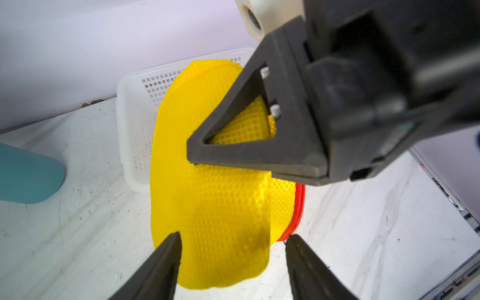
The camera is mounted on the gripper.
the white perforated basket at (x=130, y=103) L/R of the jaws: left
fingertip offset to the laundry bag at (x=220, y=202) (meters): 0.01 to the left / 0.01 up / 0.02 forward
forward reach from the fingertips to the white perforated basket at (x=130, y=103) (meters): 0.32
